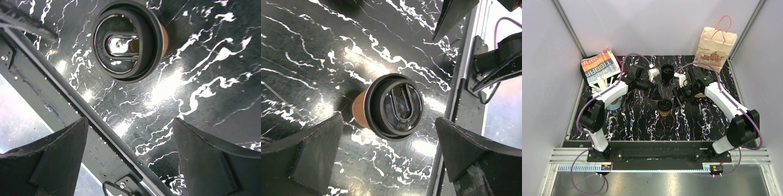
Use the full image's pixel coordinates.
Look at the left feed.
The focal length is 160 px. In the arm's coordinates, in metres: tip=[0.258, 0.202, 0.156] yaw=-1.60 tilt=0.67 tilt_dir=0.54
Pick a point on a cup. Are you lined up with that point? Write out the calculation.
Cup: at (127, 40)
Spot straight below the gripper: (164, 85)
Offset right in the picture ≈ -0.019 m
Offset up in the picture ≈ 0.071 m
Picture right, in the arm's axes = (cos(yaw), sin(yaw)) = (cos(-1.60), sin(-1.60)) = (-0.029, -1.000)
Picture up, in the arm's axes = (-sin(yaw), cos(yaw)) = (1.000, -0.029)
Move = offset right × picture right + offset up × picture up = -0.019 × (-0.029, -1.000) + 0.071 × (1.000, -0.029) = (0.072, 0.017) m
Target = tip + move = (0.258, 0.202) + (0.072, 0.017) = (0.330, 0.219) m
Distance to move = √(0.072² + 0.017²) = 0.074 m
Lined up (within 0.02 m)? 0.074 ≥ 0.02, so no
